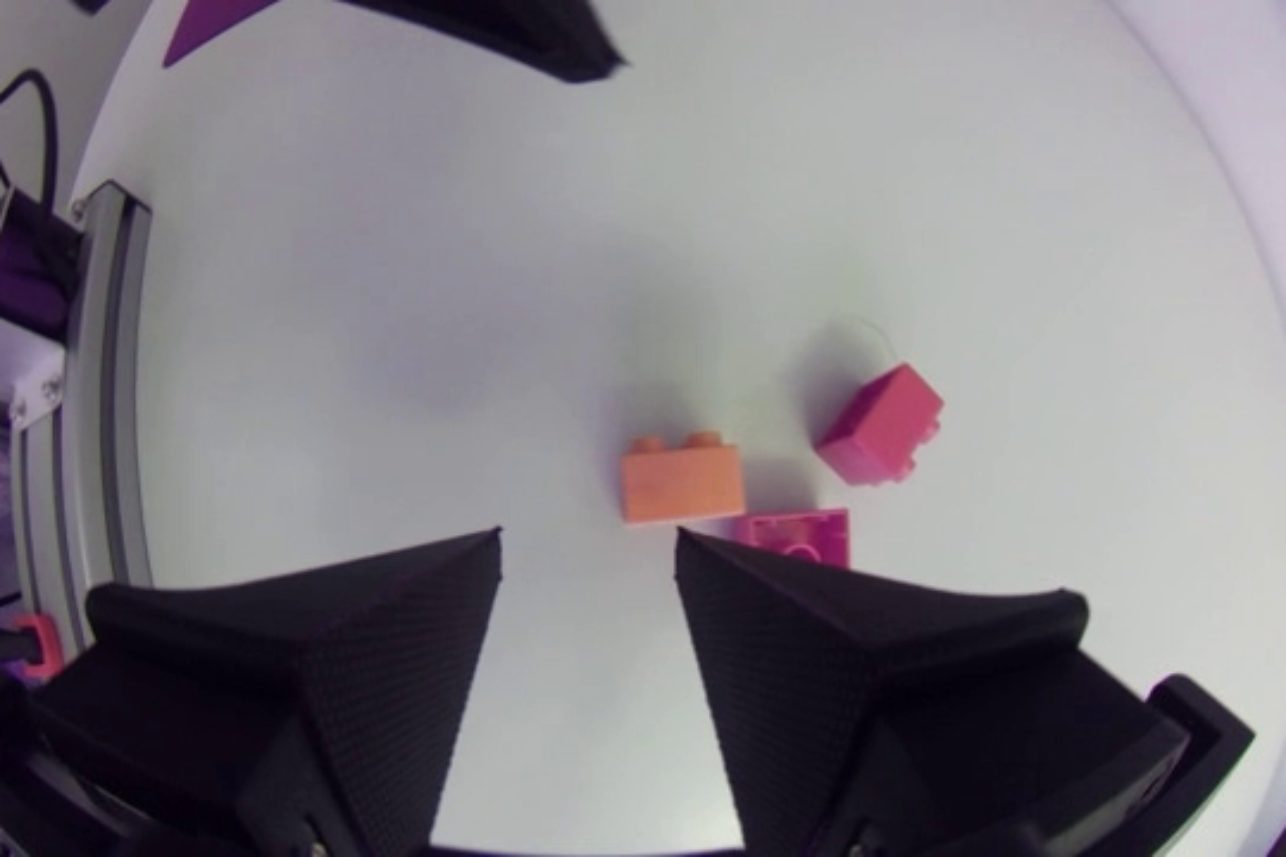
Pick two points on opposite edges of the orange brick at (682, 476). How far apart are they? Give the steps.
Physical span ≈ 3.2 cm
Opposite edges: (622, 482), (740, 472)
Span in the image = √((740 − 622)² + (482 − 472)²) = 118 px
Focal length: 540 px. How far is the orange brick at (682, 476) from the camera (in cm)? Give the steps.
Distance = focal length × physical span / span in the image = 540 × 3.2 / 118 = 14.6 cm
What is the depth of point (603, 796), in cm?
14.9
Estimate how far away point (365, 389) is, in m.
0.18
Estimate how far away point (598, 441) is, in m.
0.17
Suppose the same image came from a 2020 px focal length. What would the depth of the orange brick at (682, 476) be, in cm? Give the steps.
Distance = focal length × physical span / span in the image = 2020 × 3.2 / 118 = 54.8 cm
